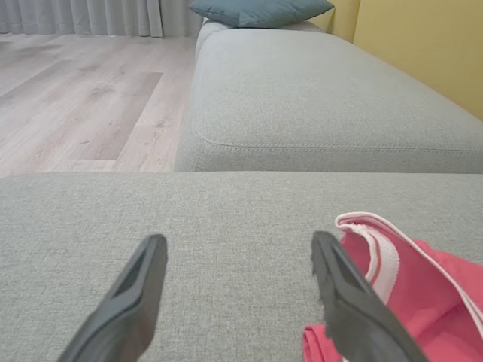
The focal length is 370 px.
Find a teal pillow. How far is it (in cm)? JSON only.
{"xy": [268, 5], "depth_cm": 149.8}
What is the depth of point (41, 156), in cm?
124.3
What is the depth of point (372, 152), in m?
0.566
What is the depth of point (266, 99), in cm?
65.1
